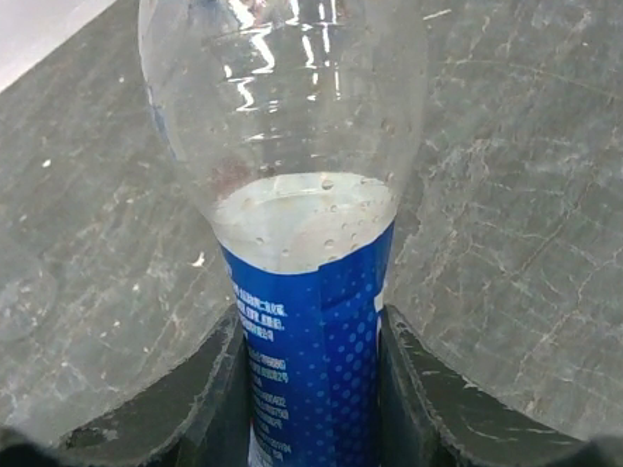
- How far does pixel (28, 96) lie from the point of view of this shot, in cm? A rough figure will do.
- 58 centimetres
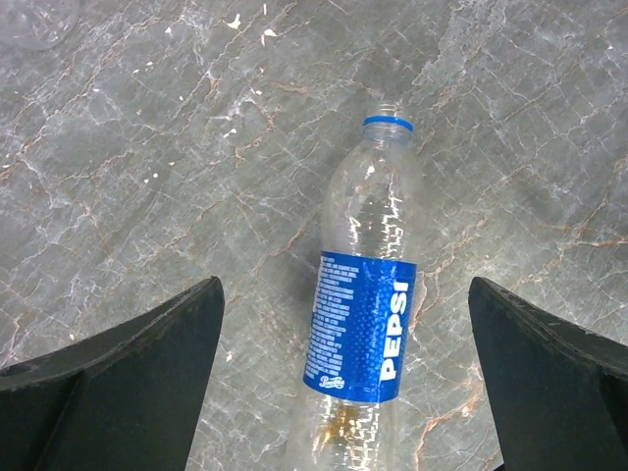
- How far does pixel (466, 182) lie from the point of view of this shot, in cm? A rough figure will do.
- 28 centimetres
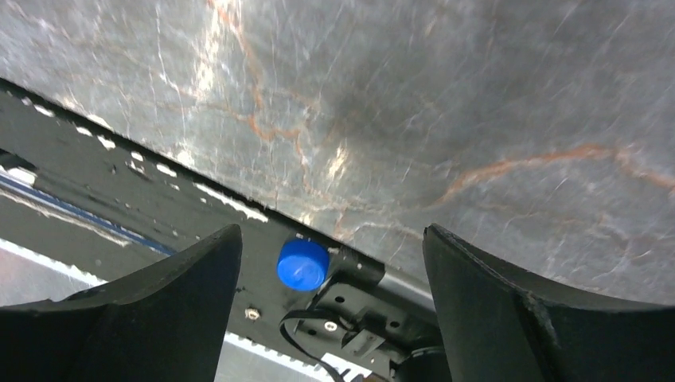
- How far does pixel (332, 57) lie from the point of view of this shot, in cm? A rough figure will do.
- 15 centimetres
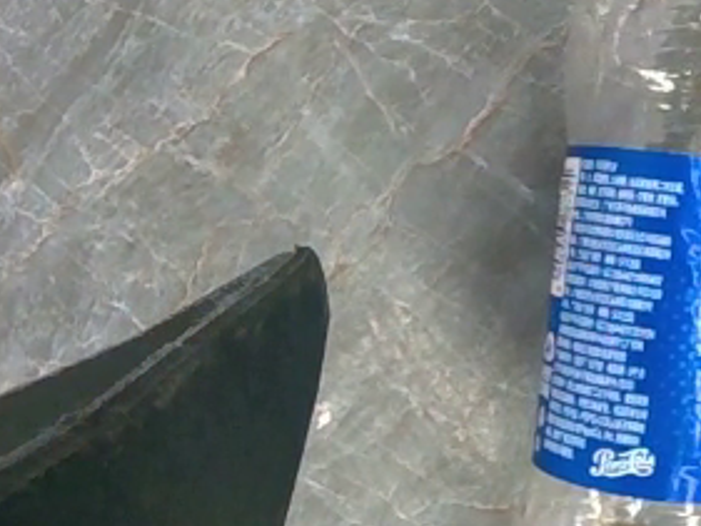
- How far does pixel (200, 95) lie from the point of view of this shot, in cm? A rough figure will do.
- 31 centimetres
